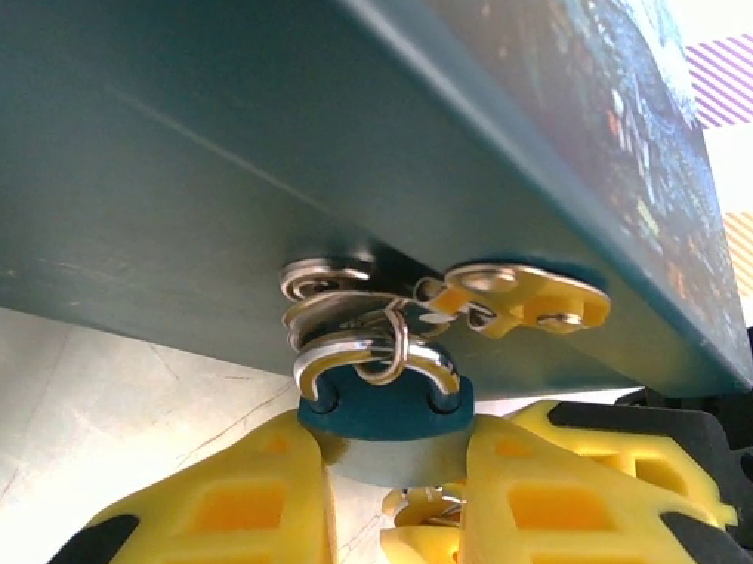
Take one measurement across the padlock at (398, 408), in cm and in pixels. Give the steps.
Real span ≈ 2.6 cm
Edges: (299, 408), (472, 408)
Apparent span = 472 - 299 = 173 px
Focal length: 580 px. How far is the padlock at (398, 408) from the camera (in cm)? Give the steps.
Depth = focal length × real span / apparent span = 580 × 2.6 / 173 = 8.7 cm
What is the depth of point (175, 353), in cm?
11.9
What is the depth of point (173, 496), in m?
0.067
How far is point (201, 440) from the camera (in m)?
0.123
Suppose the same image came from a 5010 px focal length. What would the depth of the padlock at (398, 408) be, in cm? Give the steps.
Depth = focal length × real span / apparent span = 5010 × 2.6 / 173 = 75.3 cm
